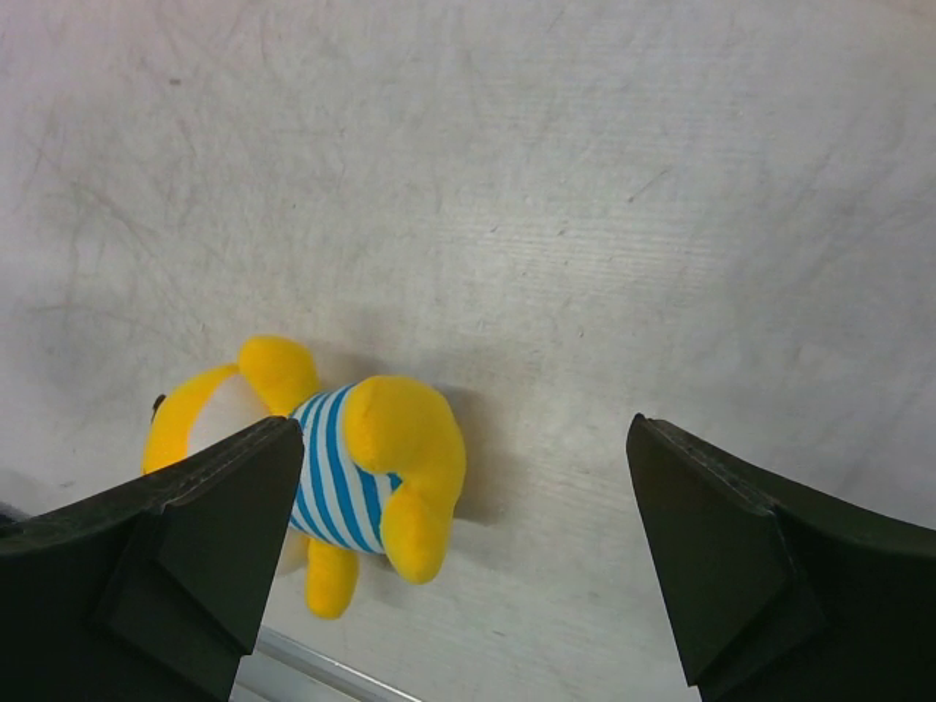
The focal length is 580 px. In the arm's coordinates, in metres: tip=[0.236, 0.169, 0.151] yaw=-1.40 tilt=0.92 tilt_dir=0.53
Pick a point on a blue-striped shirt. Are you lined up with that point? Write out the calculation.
Blue-striped shirt: pixel (340, 503)
Where the gripper would land if it went straight down: (583, 381)
Gap right in the picture ≈ -0.092 m
Gap up in the picture ≈ -0.053 m
Picture right, in the arm's axes = (cos(yaw), sin(yaw)) = (cos(-1.40), sin(-1.40)) = (0.170, -0.985)
Picture up, in the arm's axes = (-sin(yaw), cos(yaw)) = (0.985, 0.170)
Move = gap right · picture right + gap up · picture up = -0.092 · (0.170, -0.985) + (-0.053) · (0.985, 0.170) = (-0.068, 0.082) m
Target = tip + move = (0.236, 0.169) + (-0.068, 0.082) = (0.168, 0.251) m
Distance to move = √((-0.068)² + 0.082²) = 0.107 m
Lined up (within 0.02 m)? 0.107 ≥ 0.02, so no
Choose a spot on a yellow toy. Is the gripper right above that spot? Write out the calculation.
Yellow toy: pixel (378, 490)
Where the gripper would land if it went straight down: (583, 381)
Gap right in the picture ≈ -0.075 m
Gap up in the picture ≈ -0.047 m
Picture right, in the arm's axes = (cos(yaw), sin(yaw)) = (cos(-1.40), sin(-1.40)) = (0.170, -0.985)
Picture up, in the arm's axes = (-sin(yaw), cos(yaw)) = (0.985, 0.170)
Move = gap right · picture right + gap up · picture up = -0.075 · (0.170, -0.985) + (-0.047) · (0.985, 0.170) = (-0.059, 0.066) m
Target = tip + move = (0.236, 0.169) + (-0.059, 0.066) = (0.177, 0.235) m
Distance to move = √((-0.059)² + 0.066²) = 0.089 m
Lined up (within 0.02 m)? 0.089 ≥ 0.02, so no
